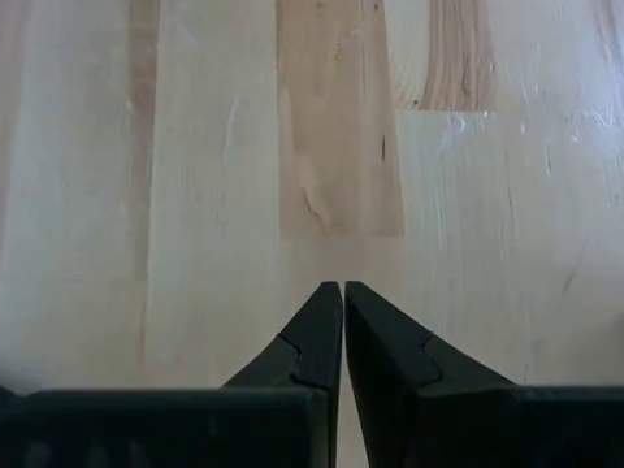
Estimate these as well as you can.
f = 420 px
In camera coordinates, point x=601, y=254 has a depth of fifteen centimetres.
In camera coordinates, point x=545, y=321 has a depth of fifteen centimetres.
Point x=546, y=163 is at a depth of sixteen centimetres.
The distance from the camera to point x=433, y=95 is sixteen centimetres.
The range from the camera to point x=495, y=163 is sixteen centimetres.
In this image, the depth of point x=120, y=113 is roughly fifteen centimetres.
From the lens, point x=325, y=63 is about sixteen centimetres away.
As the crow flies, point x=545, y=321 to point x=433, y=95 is nine centimetres.
